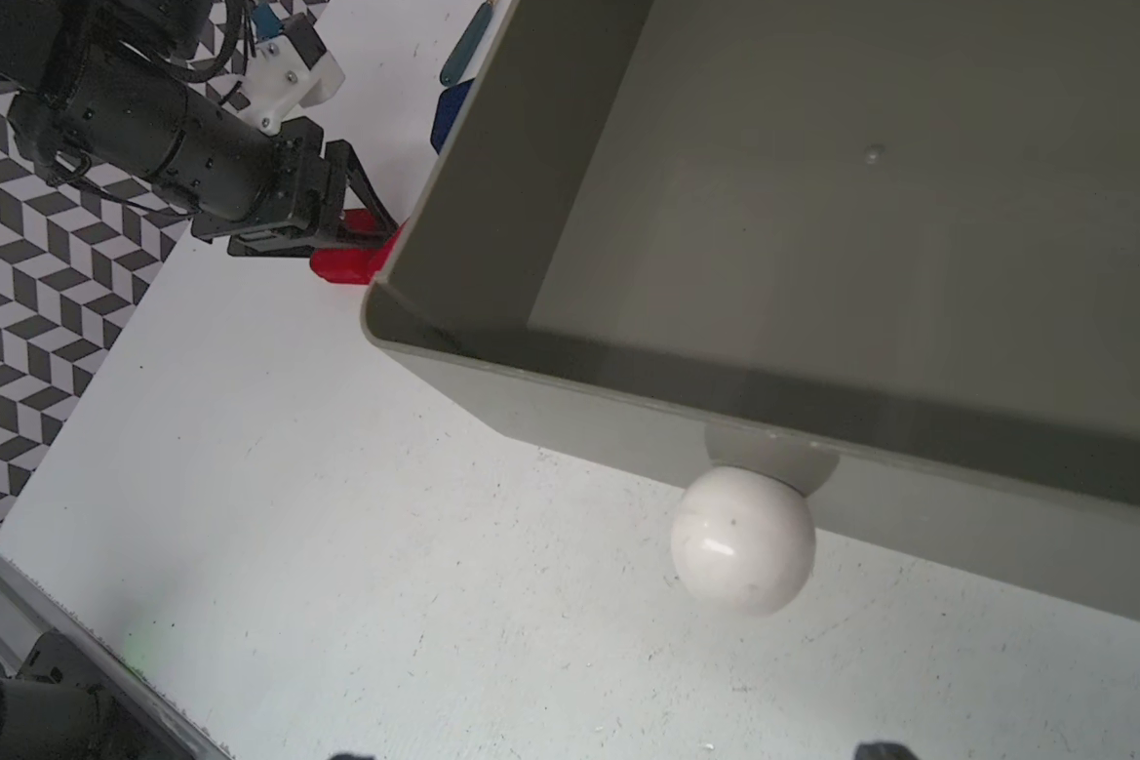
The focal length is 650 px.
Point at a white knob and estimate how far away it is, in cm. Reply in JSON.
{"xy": [741, 524], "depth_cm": 11.9}
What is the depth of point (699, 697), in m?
0.279
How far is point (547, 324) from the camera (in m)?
0.187
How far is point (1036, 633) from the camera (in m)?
0.242
